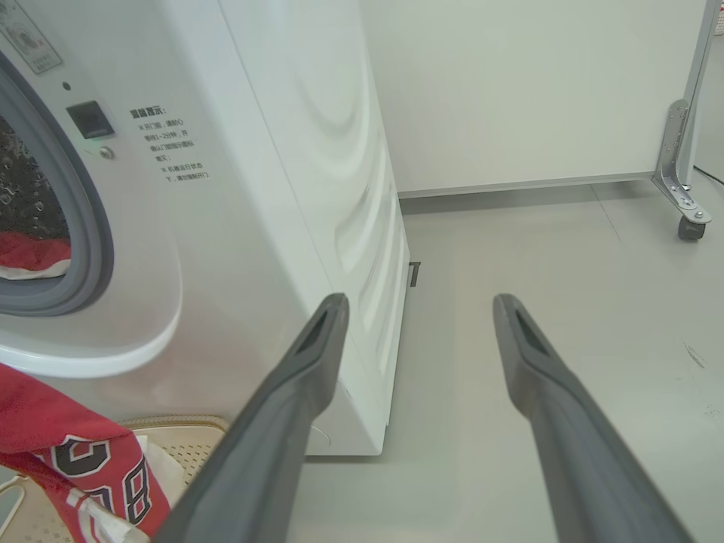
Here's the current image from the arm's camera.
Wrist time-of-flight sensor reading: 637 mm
<question>Guess how far the point at <395, 98> is from the lens. I need it in cm. Return JSON.</question>
<answer>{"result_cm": 83.7}</answer>
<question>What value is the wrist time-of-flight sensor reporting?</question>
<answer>637 mm</answer>
<question>What's the camera depth reading for the point at <685, 501>? I need it in cm. Return JSON.</question>
<answer>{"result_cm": 37.3}</answer>
<question>From where this photo was taken, how far away is the point at <427, 55>? I need it in cm. Return JSON.</question>
<answer>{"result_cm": 77.6}</answer>
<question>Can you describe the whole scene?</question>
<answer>A white front-loading washing machine stands on the left, with red and white fabric visible through its round door. Below it, a red garment with lettering hangs over a beige basket. To the right is a pale, open floor with a large white panel on a wheeled metal stand behind it.</answer>
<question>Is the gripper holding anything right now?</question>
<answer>No, its two grey fingers are open with nothing between them.</answer>
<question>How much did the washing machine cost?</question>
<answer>The photo doesn't show what it cost, so I can't tell.</answer>
<question>how far away is the castor near <689, 227> from the camera in this shot
I need it in cm. Return JSON.</question>
<answer>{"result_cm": 69.3}</answer>
